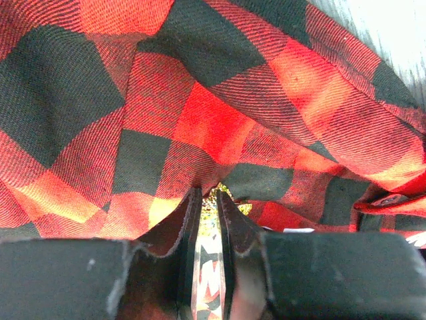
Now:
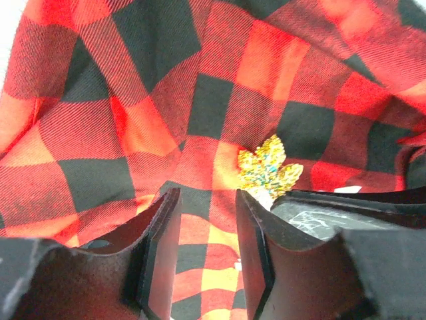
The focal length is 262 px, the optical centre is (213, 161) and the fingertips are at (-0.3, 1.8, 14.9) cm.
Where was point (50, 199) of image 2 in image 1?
out of view
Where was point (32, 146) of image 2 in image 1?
out of view
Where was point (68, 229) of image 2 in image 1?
out of view
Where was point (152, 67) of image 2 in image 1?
[49, 137]
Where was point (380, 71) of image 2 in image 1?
[344, 159]
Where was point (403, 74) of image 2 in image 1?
[370, 162]
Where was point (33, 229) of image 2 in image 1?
out of view
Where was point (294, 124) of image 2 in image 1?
[244, 179]
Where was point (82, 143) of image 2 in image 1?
out of view
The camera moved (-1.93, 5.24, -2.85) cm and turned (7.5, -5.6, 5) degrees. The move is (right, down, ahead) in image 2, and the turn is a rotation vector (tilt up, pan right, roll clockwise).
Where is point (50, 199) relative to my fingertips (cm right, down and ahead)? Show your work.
Same point in image 1: out of view, so can't triangulate
Depth ≈ 16.0 cm
Right of the camera ≈ -10.1 cm
Down from the camera ≈ 2.4 cm
Offset = (right, down, depth) − fingertips = (-10.1, 2.4, 16.0) − (-0.3, 1.8, 14.9) = (-9.8, 0.6, 1.1) cm
Would the fingertips close on that exact spot? no
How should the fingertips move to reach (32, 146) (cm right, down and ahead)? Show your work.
Same point in image 1: out of view, so can't triangulate
Depth ≈ 14.1 cm
Right of the camera ≈ -9.9 cm
Down from the camera ≈ -0.8 cm
Offset = (right, down, depth) − fingertips = (-9.9, -0.8, 14.1) − (-0.3, 1.8, 14.9) = (-9.6, -2.6, -0.8) cm
Would the fingertips close on that exact spot? no
